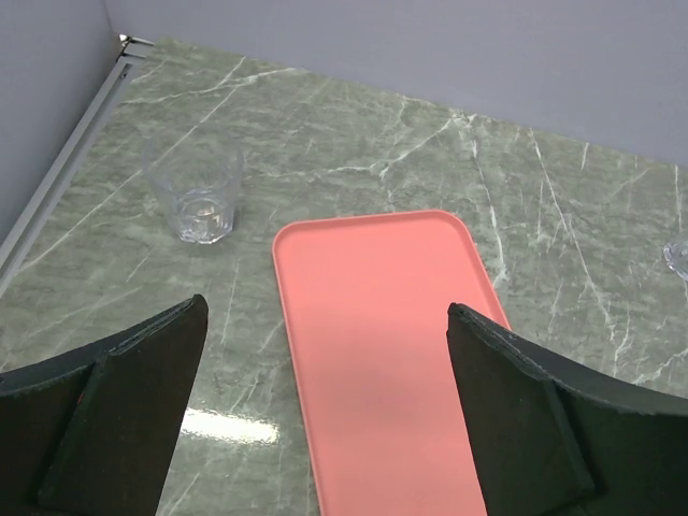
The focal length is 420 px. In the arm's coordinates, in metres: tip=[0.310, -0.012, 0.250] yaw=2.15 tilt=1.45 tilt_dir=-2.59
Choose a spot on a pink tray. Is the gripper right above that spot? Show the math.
Pink tray: at (369, 284)
Where the gripper would land: (277, 431)
Error right in the image: about 0.079 m
Error up in the image: about 0.144 m
Image right, in the arm's axes = (cos(yaw), sin(yaw)) = (cos(2.15), sin(2.15)) = (-0.547, 0.837)
Image up, in the arm's axes = (-sin(yaw), cos(yaw)) = (-0.837, -0.547)
Move = error right * image right + error up * image up = 0.079 * (-0.547, 0.837) + 0.144 * (-0.837, -0.547) = (-0.164, -0.013) m
Target = tip + move = (0.310, -0.012) + (-0.164, -0.013) = (0.146, -0.025) m
Length of the move = sqrt((-0.164)^2 + (-0.013)^2) = 0.165 m
Lined up (within 0.02 m)? 0.165 >= 0.02, so no
